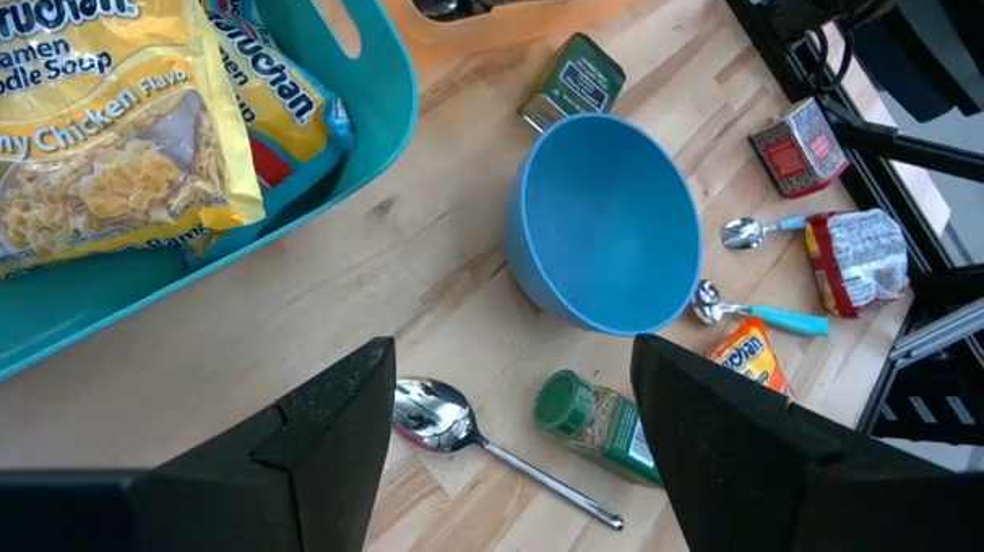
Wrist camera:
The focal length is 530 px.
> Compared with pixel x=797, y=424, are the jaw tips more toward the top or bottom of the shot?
top
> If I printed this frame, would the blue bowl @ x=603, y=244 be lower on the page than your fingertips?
no
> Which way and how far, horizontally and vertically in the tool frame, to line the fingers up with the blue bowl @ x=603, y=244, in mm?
93 millimetres right, 69 millimetres down
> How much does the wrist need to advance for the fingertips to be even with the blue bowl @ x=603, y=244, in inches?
~11.6 inches
